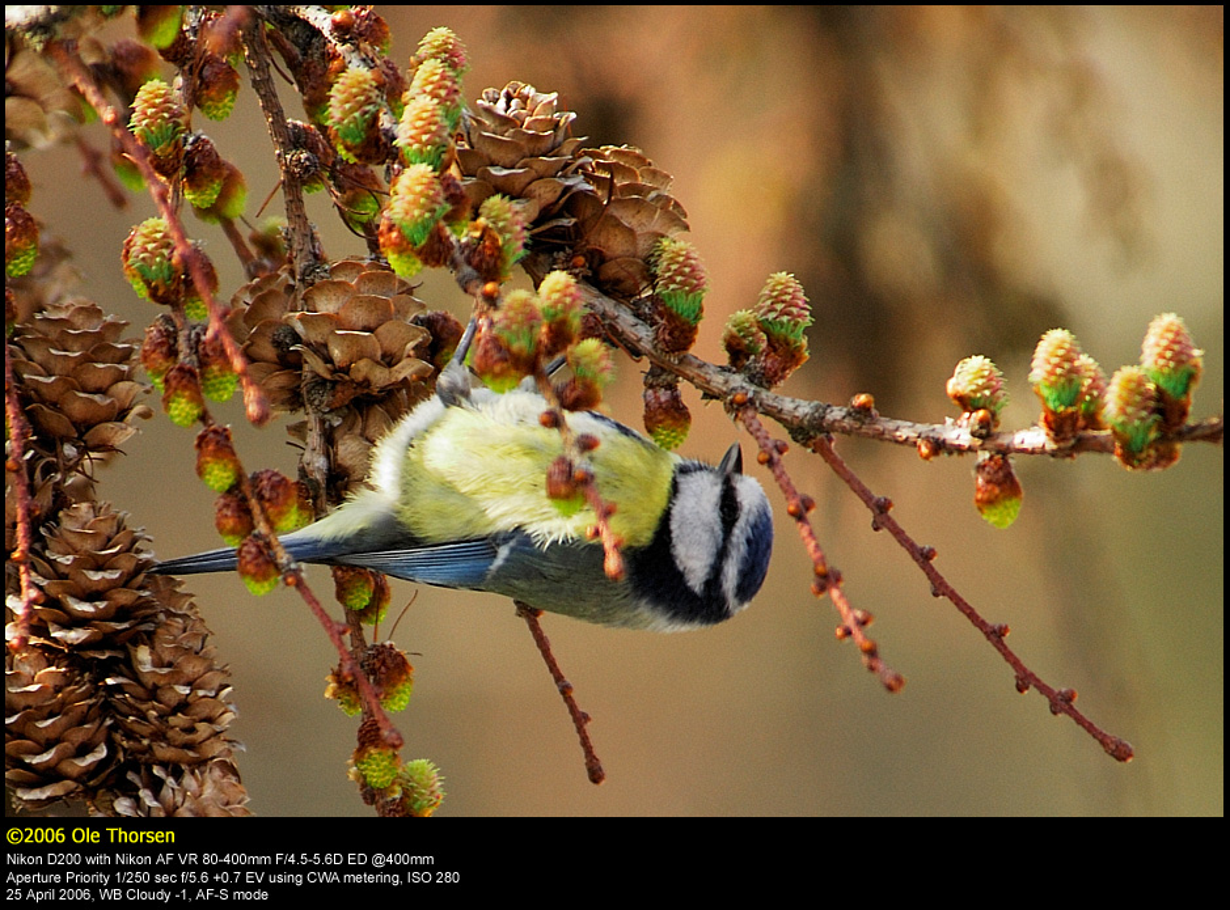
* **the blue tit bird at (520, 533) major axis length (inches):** 5.2
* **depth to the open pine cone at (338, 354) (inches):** 11.4
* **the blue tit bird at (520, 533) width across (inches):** 1.8
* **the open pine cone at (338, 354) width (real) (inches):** 1.2
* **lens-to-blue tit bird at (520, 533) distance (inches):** 13.7
